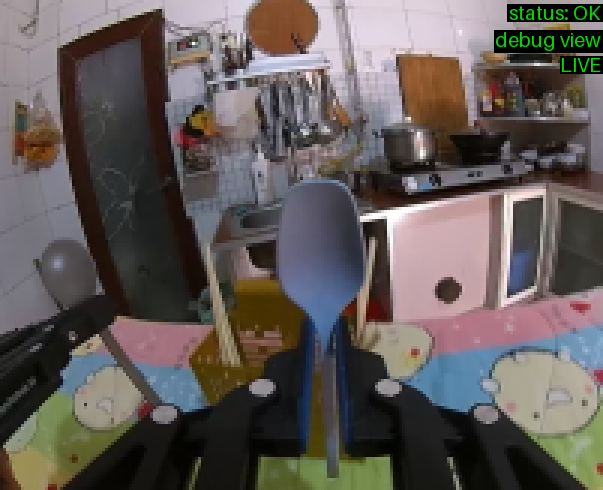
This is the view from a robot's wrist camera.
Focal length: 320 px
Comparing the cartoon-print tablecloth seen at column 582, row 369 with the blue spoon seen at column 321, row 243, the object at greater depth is the cartoon-print tablecloth.
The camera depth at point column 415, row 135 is 1.20 m.
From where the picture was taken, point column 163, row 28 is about 1.24 m away.
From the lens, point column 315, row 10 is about 1.31 m away.
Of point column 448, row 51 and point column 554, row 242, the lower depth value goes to point column 554, row 242.
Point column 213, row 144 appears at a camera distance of 1.46 m.
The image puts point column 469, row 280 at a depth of 1.34 m.
